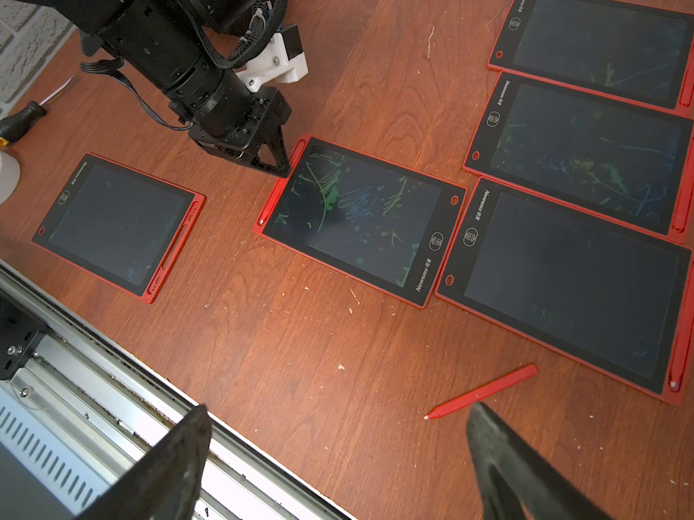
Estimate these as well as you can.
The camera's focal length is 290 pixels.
the loose stylus at <481, 391> depth value	281 millimetres
nearest to cam (the point at <346, 390>|the point at <27, 341>)	The point at <346, 390>
depth to the point at <676, 255>	297 millimetres
